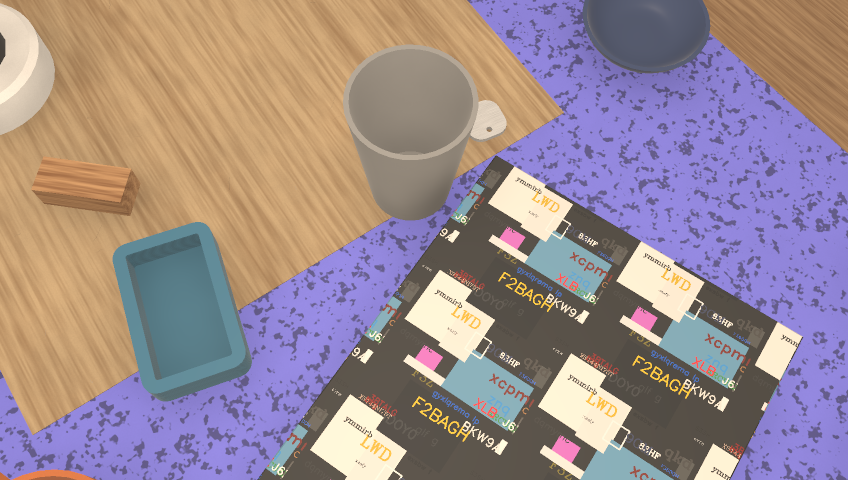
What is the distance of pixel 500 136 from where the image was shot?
557 millimetres

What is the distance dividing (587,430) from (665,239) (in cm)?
15.9

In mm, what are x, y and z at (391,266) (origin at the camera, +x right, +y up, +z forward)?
(-20, -17, 519)

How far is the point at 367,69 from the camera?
461 mm

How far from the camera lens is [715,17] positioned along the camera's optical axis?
1669mm

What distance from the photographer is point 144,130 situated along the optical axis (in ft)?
1.817

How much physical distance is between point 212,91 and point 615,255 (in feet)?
0.959

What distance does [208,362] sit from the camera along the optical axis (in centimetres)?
48.9

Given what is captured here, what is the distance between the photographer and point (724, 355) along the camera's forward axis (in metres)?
0.443

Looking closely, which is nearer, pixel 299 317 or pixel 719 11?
pixel 299 317

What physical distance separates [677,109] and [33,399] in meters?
0.447

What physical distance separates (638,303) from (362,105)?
190 mm

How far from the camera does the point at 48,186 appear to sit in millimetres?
514

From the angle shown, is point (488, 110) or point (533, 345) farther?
point (488, 110)

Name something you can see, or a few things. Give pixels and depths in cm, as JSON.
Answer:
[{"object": "tray", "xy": [181, 312], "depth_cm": 50.1}, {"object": "cup", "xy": [410, 121], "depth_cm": 51.9}]

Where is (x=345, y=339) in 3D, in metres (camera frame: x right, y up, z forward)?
(-0.047, -0.060, 0.500)

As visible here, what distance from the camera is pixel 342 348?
498mm

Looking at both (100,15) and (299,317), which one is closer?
(299,317)
